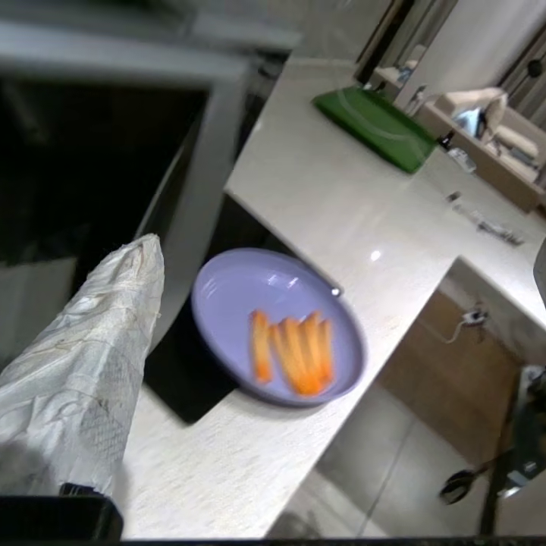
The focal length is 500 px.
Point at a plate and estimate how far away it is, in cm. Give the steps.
Location: (250, 279)
Edge pixels: (223, 252), (329, 400)
Span in pixels = sqrt((329 - 223)^2 + (400 - 252)^2) = 182 px
Physical span: about 19.2 cm
Depth = focal length * physical span / span in pixels = 500 * 19.2 / 182 = 52.7 cm
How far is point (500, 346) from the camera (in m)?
2.280
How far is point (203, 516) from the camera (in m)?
0.361
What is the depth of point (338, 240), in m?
0.757
